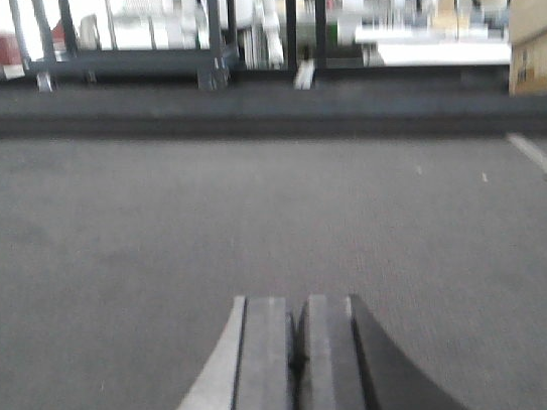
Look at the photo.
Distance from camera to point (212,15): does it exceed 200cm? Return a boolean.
False
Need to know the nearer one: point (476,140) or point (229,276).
point (229,276)
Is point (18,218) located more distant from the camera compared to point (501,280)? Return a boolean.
True
